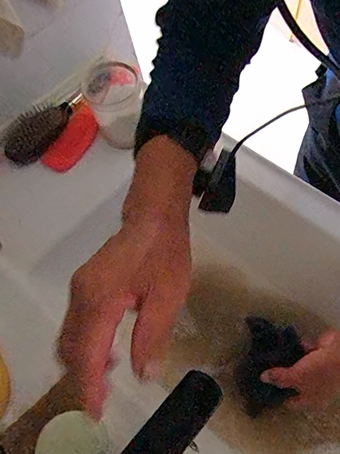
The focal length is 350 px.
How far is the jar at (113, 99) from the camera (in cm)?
52.3
